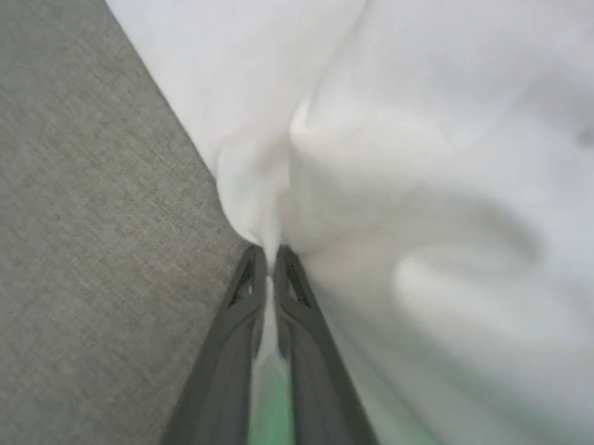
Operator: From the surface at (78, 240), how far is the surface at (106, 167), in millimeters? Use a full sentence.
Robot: A string stretched from the surface at (78, 240) to the surface at (106, 167) would measure 22 mm.
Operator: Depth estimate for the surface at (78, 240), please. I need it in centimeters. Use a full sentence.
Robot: The estimated depth of the surface at (78, 240) from the camera is 8.8 cm.
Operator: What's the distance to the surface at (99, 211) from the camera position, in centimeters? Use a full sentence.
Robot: The surface at (99, 211) appears at a camera distance of 8.9 cm.
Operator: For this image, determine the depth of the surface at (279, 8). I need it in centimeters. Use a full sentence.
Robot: From the lens, the surface at (279, 8) is about 10.7 cm away.
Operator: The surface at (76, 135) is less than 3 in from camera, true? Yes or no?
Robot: no
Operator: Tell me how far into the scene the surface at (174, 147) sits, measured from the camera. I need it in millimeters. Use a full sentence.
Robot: The range from the camera to the surface at (174, 147) is 94 mm.
